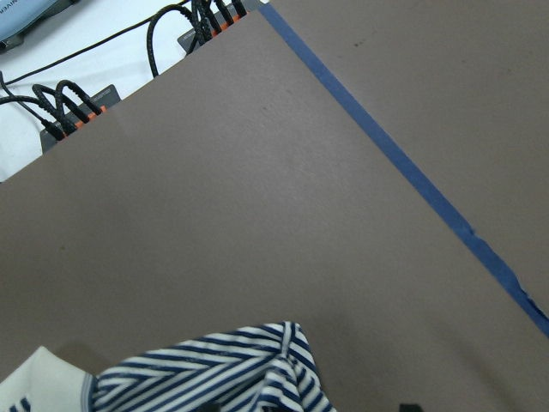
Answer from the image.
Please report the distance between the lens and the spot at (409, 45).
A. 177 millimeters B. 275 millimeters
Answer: B.
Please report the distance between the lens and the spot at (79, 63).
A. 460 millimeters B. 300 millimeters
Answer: A.
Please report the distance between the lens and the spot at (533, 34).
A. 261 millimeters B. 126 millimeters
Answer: A.
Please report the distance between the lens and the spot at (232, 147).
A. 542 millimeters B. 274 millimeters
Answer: B.
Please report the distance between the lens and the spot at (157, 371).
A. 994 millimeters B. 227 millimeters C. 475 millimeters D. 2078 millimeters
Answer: B.
